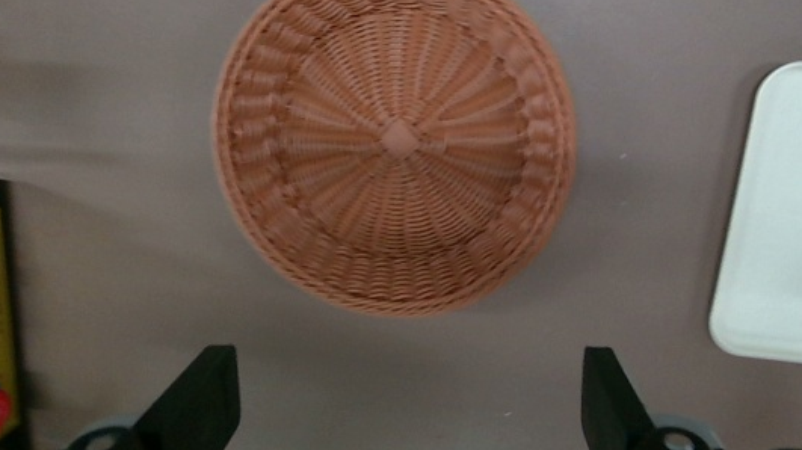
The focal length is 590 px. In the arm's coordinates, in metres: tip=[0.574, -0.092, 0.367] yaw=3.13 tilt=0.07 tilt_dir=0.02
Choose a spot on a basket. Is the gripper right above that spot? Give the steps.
Basket: pixel (393, 132)
Spot straight below the gripper: (471, 159)
Error right in the image ≈ -0.068 m
Error up in the image ≈ 0.024 m
Image right, in the arm's axes = (cos(yaw), sin(yaw)) = (cos(3.13), sin(3.13)) = (-1.000, 0.012)
Image up, in the arm's axes = (-sin(yaw), cos(yaw)) = (-0.012, -1.000)
Move = error right × image right + error up × image up = -0.068 × (-1.000, 0.012) + 0.024 × (-0.012, -1.000) = (0.068, -0.025) m
Goal = tip + move = (0.574, -0.092) + (0.068, -0.025) = (0.642, -0.117) m
Length of the move = √(0.068² + (-0.025)²) = 0.072 m
Lined up (within 0.02 m)? 0.072 ≥ 0.02, so no
